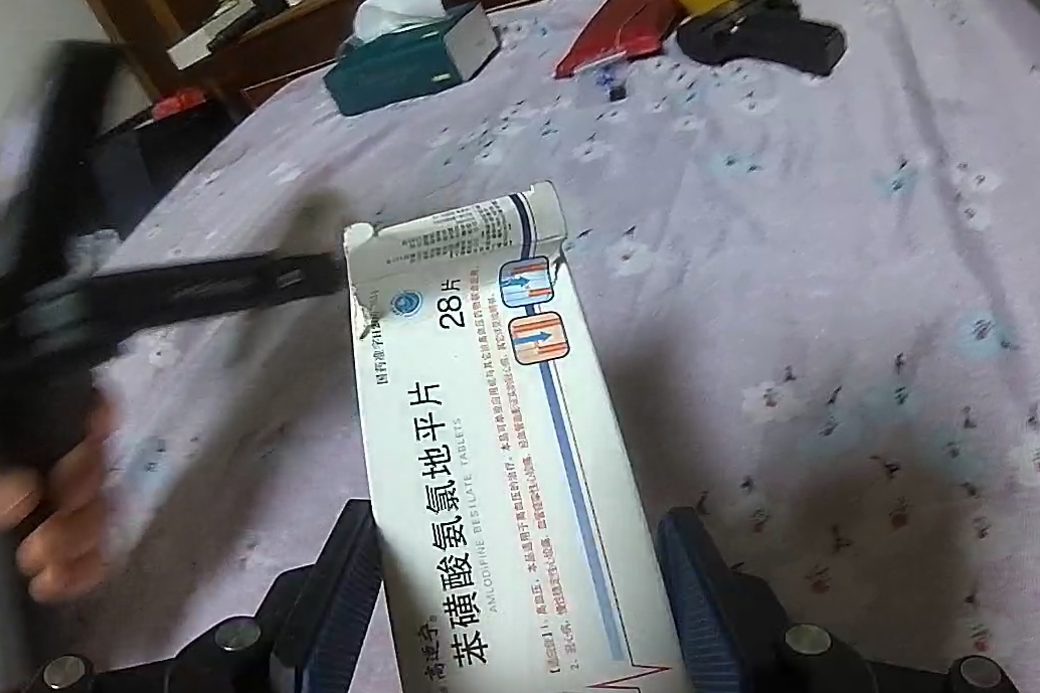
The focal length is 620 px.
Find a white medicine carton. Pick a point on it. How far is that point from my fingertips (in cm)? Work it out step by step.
Where the fingertips would meet: at (521, 525), depth ≈ 12.9 cm
White medicine carton: at (541, 670), depth ≈ 9.6 cm
Forward = object depth - fingertip depth = 9.6 - 12.9 = -3.3 cm
Right of the fingertips ≈ 0.3 cm
Down from the fingertips ≈ 1.7 cm
Total distance = √(forward² + right² + down²) = √((-3.3)² + 0.3² + 1.7²) = 3.7 cm
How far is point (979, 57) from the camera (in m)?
0.27
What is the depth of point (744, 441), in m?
0.18
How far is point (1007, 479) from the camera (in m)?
0.13
